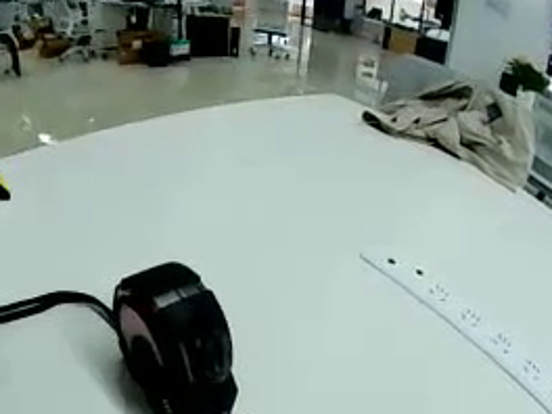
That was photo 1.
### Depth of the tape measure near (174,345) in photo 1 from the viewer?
0.219 m

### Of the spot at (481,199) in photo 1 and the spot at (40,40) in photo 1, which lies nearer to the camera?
The spot at (481,199) in photo 1

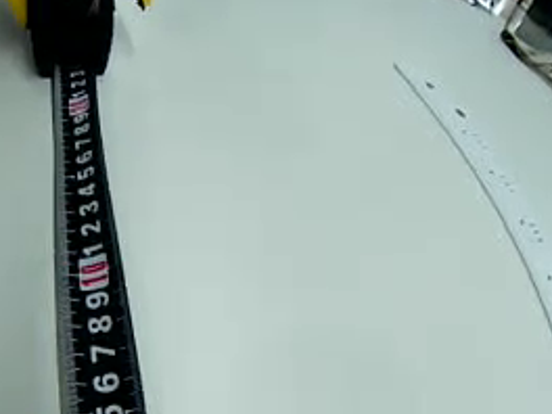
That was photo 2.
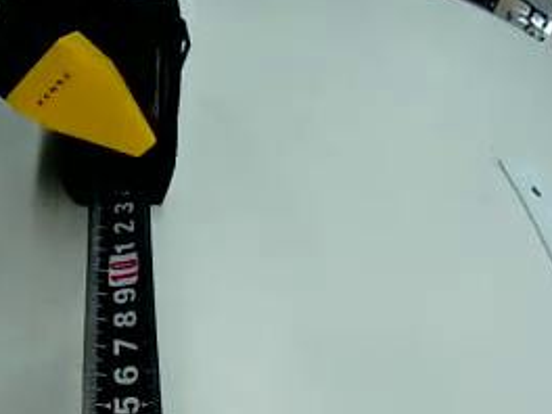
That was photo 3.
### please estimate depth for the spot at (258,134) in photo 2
0.234 m

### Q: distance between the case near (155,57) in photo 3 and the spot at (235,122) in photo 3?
0.091 m

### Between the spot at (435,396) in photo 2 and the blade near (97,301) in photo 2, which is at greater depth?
The spot at (435,396) in photo 2

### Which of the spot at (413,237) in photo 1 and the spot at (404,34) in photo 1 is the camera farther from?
The spot at (404,34) in photo 1

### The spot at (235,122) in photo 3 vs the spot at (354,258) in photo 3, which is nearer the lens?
The spot at (354,258) in photo 3

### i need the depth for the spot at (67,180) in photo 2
0.168 m

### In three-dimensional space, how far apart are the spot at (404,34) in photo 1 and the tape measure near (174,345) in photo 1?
6.381 m

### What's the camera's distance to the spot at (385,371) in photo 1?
0.328 m

